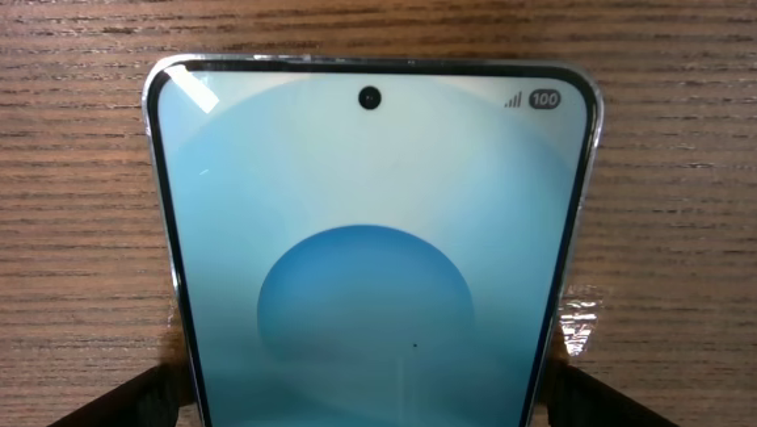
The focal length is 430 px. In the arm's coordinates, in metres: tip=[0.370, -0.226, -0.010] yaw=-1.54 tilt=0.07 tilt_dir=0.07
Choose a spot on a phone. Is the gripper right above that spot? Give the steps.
Phone: pixel (371, 179)
Going straight down, the gripper lands at: (364, 388)
Offset right in the image ≈ 0.001 m
Offset up in the image ≈ 0.049 m
Image right, in the arm's axes = (cos(yaw), sin(yaw)) = (cos(-1.54), sin(-1.54)) = (0.031, -1.000)
Image up, in the arm's axes = (-sin(yaw), cos(yaw)) = (1.000, 0.031)
Move = offset right × image right + offset up × image up = 0.001 × (0.031, -1.000) + 0.049 × (1.000, 0.031) = (0.049, 0.001) m
New position = tip + move = (0.370, -0.226) + (0.049, 0.001) = (0.419, -0.225) m
Length of the move = √(0.049² + 0.001²) = 0.049 m
Lined up (within 0.02 m)? 0.049 ≥ 0.02, so no
